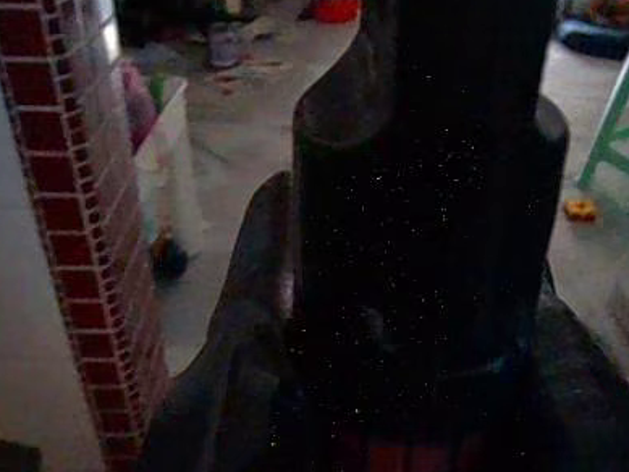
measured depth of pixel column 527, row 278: 2.4 inches
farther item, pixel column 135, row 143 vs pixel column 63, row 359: pixel column 135, row 143
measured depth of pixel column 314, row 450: 2.7 inches
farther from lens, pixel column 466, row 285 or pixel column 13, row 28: pixel column 13, row 28
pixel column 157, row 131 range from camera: 44.5 inches
